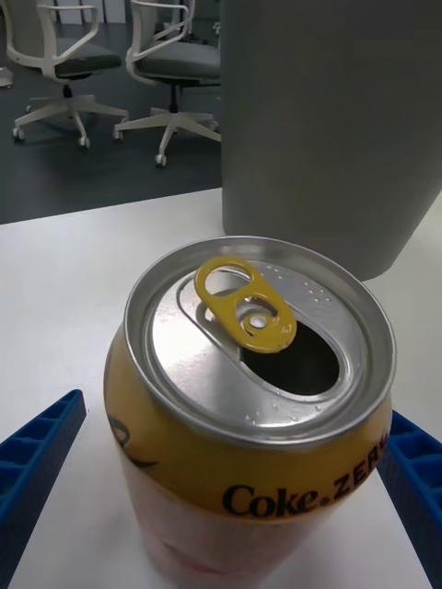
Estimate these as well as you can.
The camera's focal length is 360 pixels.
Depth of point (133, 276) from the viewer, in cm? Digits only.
26.5

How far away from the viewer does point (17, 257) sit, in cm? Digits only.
27.1

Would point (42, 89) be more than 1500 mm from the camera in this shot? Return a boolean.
True

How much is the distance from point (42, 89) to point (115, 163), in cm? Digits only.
154.0

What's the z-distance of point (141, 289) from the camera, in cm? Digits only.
7.7

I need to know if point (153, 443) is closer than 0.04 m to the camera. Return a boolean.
False

